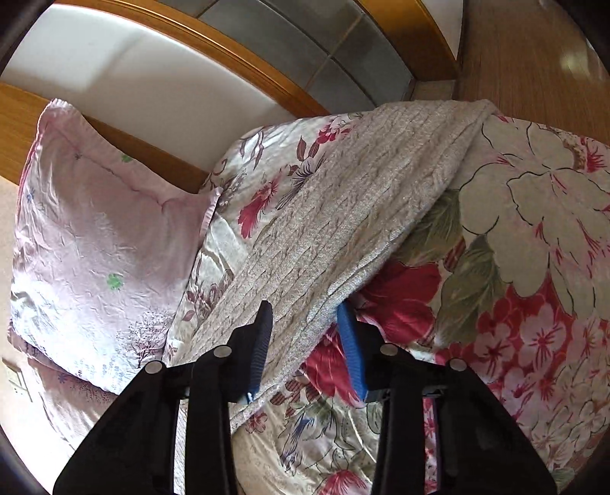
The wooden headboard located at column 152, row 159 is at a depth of 0.319 meters.
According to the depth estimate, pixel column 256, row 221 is 0.216 meters from the camera.
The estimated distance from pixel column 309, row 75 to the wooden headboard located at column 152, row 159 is 0.718 meters.
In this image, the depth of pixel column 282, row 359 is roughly 0.130 meters.
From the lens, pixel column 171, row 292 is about 0.298 meters away.
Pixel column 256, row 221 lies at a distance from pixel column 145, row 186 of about 0.196 meters.
